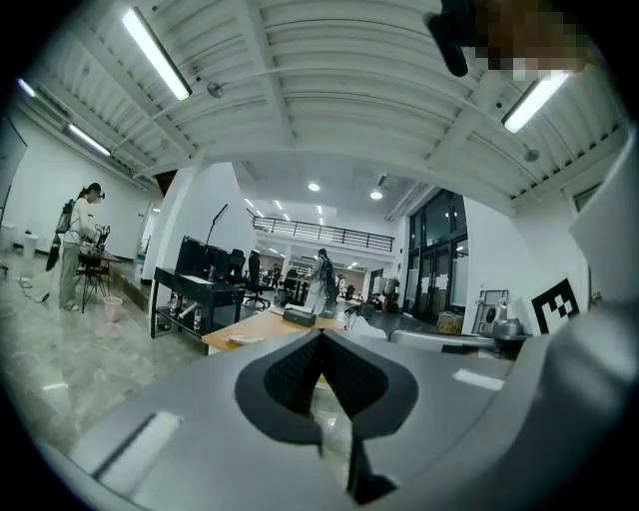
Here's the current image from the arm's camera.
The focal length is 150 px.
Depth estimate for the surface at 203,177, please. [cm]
189.3cm
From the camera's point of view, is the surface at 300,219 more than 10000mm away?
No
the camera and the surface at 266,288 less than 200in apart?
Yes
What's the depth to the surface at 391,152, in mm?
1541mm
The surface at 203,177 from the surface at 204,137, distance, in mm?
651mm
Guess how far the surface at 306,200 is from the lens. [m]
6.230m
